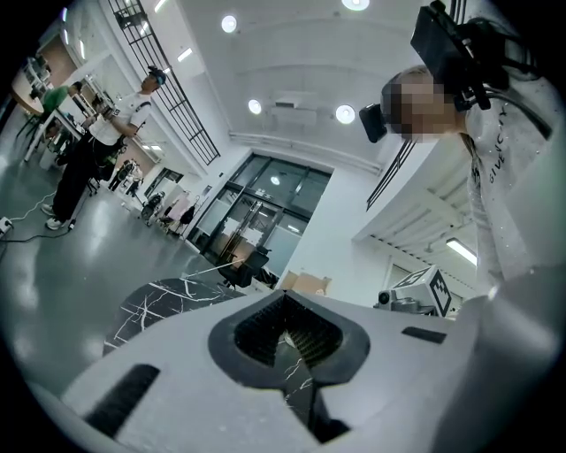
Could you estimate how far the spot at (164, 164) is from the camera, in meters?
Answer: around 4.088 m
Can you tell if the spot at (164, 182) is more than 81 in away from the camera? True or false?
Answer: true
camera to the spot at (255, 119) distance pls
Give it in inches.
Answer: around 153.3 in
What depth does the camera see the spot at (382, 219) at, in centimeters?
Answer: around 223.9 cm
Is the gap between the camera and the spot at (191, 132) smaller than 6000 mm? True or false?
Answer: true
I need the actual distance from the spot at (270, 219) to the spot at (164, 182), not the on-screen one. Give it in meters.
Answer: around 4.269 m
